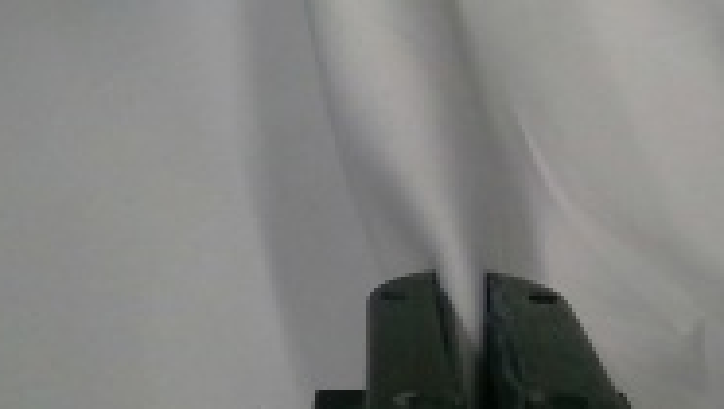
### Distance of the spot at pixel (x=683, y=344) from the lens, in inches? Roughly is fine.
5

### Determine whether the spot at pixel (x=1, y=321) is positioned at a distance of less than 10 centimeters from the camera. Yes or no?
No.

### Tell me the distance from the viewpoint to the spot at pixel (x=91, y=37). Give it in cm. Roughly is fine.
19

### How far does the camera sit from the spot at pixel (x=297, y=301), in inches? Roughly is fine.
6

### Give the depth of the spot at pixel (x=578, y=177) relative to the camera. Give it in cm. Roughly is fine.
15

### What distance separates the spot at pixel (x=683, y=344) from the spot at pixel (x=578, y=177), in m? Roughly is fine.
0.04

